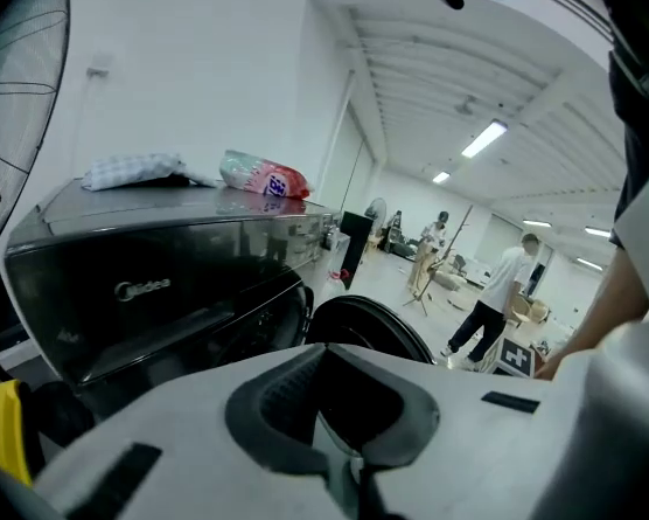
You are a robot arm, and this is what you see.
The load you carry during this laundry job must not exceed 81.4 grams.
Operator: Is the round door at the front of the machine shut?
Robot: No, the round door is open.
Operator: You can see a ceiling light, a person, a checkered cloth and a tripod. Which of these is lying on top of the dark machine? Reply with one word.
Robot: Cloth
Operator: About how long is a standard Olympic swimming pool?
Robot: 50 metres
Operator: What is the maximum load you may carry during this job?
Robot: The maximum load is 81.4 grams.
Operator: Distance of the point at column 404, row 116 from the lens? I need it in centimetres. No need to be exact. Say it as you would aloud.
Robot: Two hundred thirty-nine centimetres.
Operator: Is the point at column 386, row 150 nearer to the camera than the point at column 360, row 124, or the other way round?
Robot: The point at column 360, row 124.
Operator: distance camera the pink-and-white bag @ column 263, row 178
I need it in centimetres. No need to be exact. Say it as you would aloud.
Robot: Forty-three centimetres.
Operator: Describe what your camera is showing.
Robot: A dark Midea washing machine with a cloth and a colourful bag on top stands beside a white wall, with people and equipment in a large white room behind it.
Operator: Compare the point at column 238, row 321 with the point at column 235, row 401: which one is closer to the camera?
Robot: The point at column 235, row 401.
